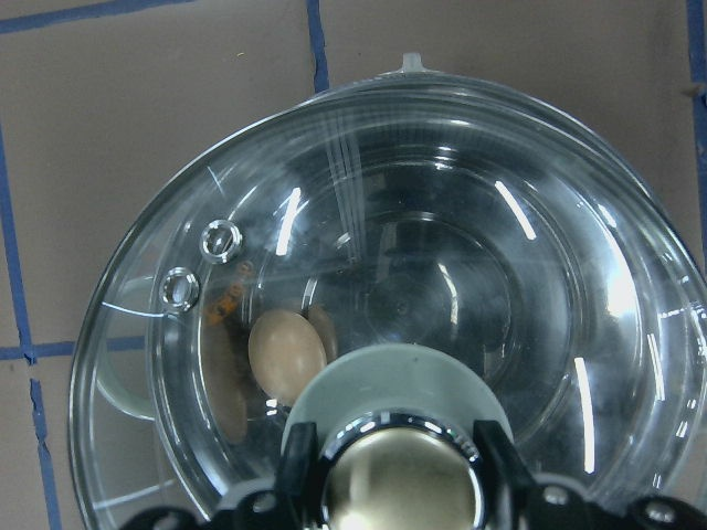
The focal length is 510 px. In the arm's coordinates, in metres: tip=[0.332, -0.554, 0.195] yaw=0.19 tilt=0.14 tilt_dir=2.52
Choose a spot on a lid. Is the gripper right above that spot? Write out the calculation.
Lid: at (293, 209)
Where the gripper would land: (393, 449)
Error right in the picture ≈ -0.045 m
Error up in the picture ≈ 0.083 m
Picture right, in the arm's axes = (cos(yaw), sin(yaw)) = (cos(0.19), sin(0.19)) = (0.982, 0.189)
Picture up, in the arm's axes = (-sin(yaw), cos(yaw)) = (-0.189, 0.982)
Move = error right × picture right + error up × picture up = -0.045 × (0.982, 0.189) + 0.083 × (-0.189, 0.982) = (-0.060, 0.073) m
Target = tip + move = (0.332, -0.554) + (-0.060, 0.073) = (0.272, -0.481) m
Distance to move = √((-0.060)² + 0.073²) = 0.094 m
Lined up (within 0.02 m)? 0.094 ≥ 0.02, so no
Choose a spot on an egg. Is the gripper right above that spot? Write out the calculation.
Egg: at (285, 348)
Where the gripper would land: (393, 449)
Error right in the picture ≈ -0.056 m
Error up in the picture ≈ 0.017 m
Picture right, in the arm's axes = (cos(yaw), sin(yaw)) = (cos(0.19), sin(0.19)) = (0.982, 0.189)
Picture up, in the arm's axes = (-sin(yaw), cos(yaw)) = (-0.189, 0.982)
Move = error right × picture right + error up × picture up = -0.056 × (0.982, 0.189) + 0.017 × (-0.189, 0.982) = (-0.058, 0.006) m
Target = tip + move = (0.332, -0.554) + (-0.058, 0.006) = (0.274, -0.548) m
Distance to move = √((-0.058)² + 0.006²) = 0.058 m
Lined up (within 0.02 m)? 0.058 ≥ 0.02, so no
